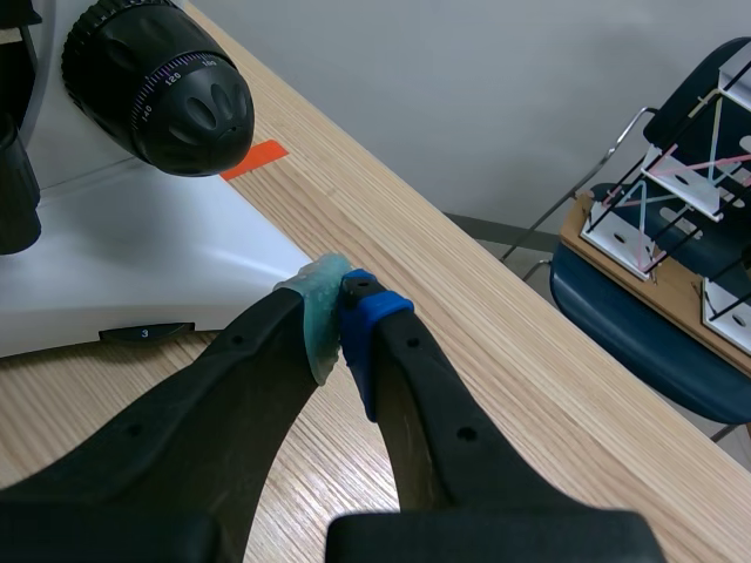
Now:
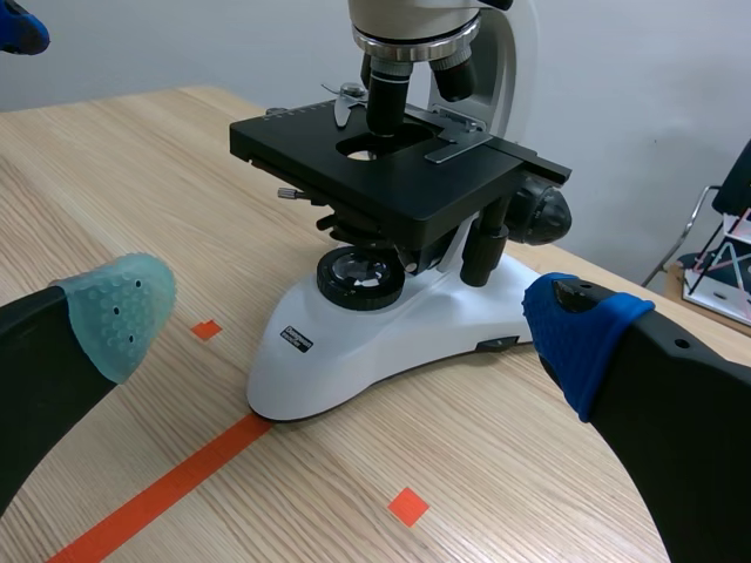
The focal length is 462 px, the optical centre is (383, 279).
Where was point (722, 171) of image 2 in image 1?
[665, 93]
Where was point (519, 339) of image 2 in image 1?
[196, 326]
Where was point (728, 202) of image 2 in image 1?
[659, 131]
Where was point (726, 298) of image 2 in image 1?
[625, 241]
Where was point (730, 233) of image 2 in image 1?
[647, 171]
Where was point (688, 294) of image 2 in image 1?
[586, 232]
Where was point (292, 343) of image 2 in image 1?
out of view
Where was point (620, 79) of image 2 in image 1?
out of view
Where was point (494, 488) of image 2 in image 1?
out of view
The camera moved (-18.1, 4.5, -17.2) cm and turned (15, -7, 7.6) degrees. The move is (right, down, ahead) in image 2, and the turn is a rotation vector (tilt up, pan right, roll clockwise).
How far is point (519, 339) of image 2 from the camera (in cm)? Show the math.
Match in image 1: (196, 326)
Lens distortion: small
Corrected for the turn = (196, 326) rotated by (-15, 7, -7.6) degrees = (265, 472)
Disparity in x = 265 - 519 = -254 px
Pixels from centre = 265 - 383 = -118 px
Depth = (focal length × move right - pixels from centre × move ahead) / disparity = (462 × (-18.1) - (-118) × (-17.2)) / (-254) = (-8362.2 - 2029.6) / (-254) = -10391.8 / (-254) = 40.9 cm
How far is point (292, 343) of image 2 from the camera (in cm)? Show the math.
Match in image 1: out of view, so can't triangulate
Depth ≈ 31.3 cm
